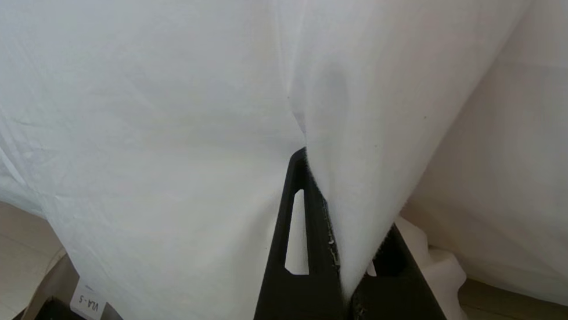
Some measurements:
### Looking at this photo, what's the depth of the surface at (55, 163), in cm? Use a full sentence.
The depth of the surface at (55, 163) is 24.9 cm.

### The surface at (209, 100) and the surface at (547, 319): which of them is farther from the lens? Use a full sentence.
Depth comparison of the surface at (209, 100) and the surface at (547, 319): the farther is the surface at (547, 319).

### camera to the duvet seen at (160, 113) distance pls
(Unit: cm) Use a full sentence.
Along the camera's viewing axis, the duvet seen at (160, 113) is 18.5 cm out.

